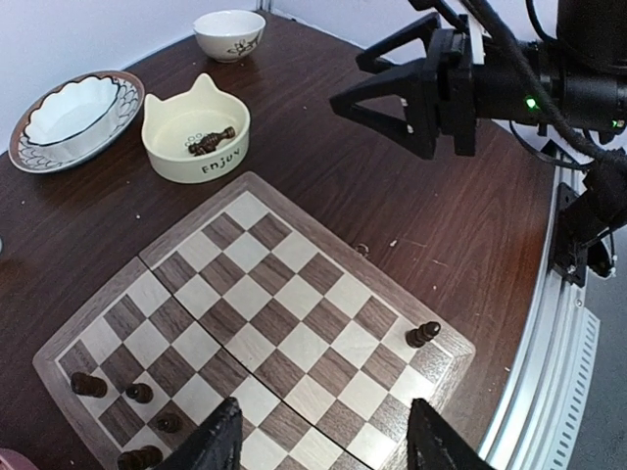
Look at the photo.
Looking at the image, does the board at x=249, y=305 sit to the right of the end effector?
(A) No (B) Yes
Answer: (A)
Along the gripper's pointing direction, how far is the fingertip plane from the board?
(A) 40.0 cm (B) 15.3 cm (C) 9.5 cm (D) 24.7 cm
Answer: (B)
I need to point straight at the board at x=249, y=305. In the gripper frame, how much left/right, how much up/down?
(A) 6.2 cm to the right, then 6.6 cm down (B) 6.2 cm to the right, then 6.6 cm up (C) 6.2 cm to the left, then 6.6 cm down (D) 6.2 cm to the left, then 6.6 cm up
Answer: (C)
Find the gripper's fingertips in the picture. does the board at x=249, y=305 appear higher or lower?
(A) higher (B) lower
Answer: (A)
